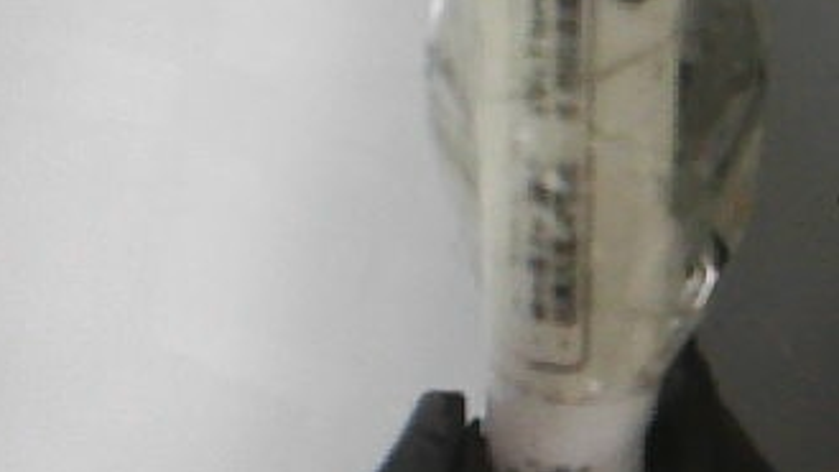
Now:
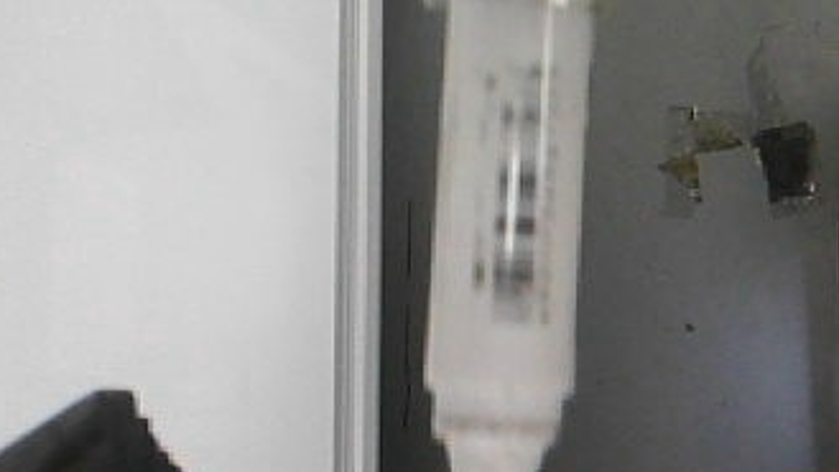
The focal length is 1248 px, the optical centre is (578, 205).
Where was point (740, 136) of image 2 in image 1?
out of view
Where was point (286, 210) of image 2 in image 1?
out of view
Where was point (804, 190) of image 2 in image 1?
out of view
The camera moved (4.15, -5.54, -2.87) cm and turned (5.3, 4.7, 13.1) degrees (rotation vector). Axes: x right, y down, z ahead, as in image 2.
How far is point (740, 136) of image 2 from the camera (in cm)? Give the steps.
Match in image 1: out of view, so can't triangulate
Estimated depth ≈ 110.3 cm
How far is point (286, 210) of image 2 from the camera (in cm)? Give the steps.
Match in image 1: out of view, so can't triangulate
Estimated depth ≈ 40.9 cm
